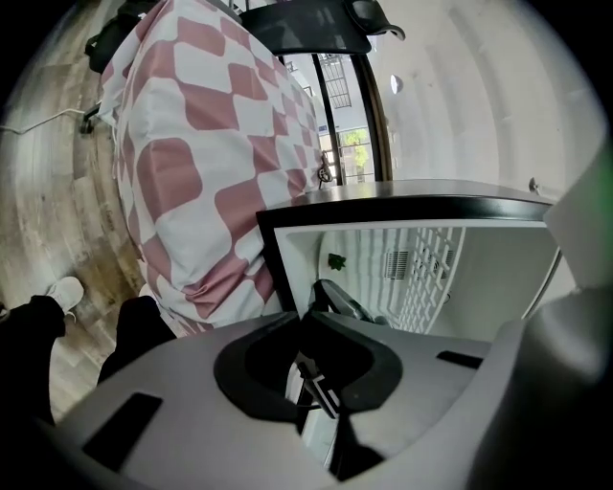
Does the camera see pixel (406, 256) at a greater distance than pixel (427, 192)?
Yes

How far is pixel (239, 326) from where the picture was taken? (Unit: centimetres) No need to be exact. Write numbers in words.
Eight centimetres

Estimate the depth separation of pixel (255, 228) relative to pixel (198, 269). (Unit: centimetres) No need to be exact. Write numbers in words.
Eight centimetres

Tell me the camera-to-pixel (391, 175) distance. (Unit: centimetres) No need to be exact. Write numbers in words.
Fifty-three centimetres

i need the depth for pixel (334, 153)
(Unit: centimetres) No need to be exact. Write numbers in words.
Sixty centimetres

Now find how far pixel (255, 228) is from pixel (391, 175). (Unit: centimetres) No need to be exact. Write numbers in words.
Sixty-one centimetres

